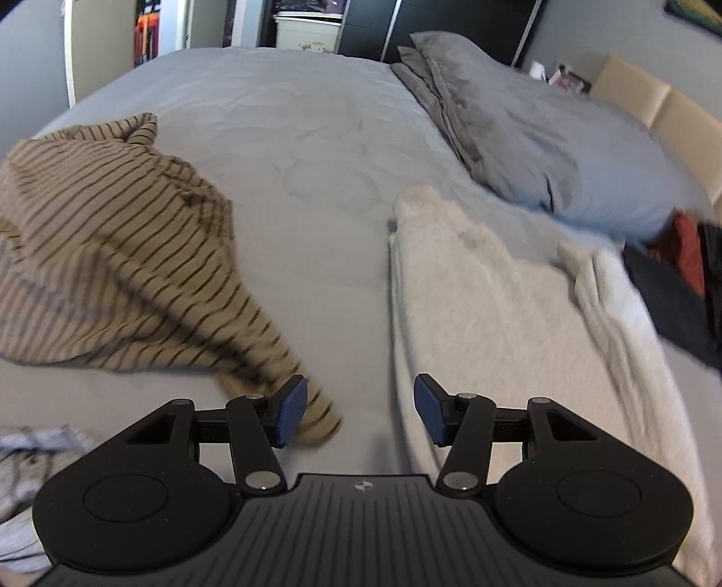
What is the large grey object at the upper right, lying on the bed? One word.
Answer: Pillow
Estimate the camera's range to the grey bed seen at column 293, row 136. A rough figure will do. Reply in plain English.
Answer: It's 0.48 metres away.
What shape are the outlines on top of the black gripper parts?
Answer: Oval
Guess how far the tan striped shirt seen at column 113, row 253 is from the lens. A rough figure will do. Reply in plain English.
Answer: Estimated at 0.18 metres.
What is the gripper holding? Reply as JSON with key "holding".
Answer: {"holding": null}
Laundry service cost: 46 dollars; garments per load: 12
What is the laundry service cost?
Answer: 46 dollars
